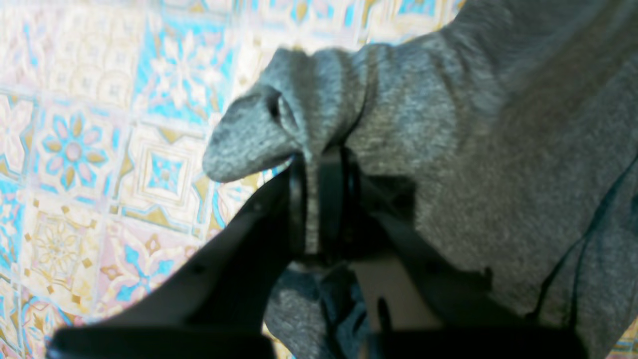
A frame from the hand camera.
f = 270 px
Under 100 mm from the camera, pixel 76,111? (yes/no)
No.
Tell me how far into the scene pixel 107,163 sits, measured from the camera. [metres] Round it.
Close to 0.24 m.
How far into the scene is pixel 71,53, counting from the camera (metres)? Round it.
Approximately 0.24 m.
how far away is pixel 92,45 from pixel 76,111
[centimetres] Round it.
It comes to 6 cm.
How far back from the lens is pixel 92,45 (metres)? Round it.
Depth: 0.24 m.
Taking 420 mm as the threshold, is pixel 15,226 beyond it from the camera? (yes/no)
No.
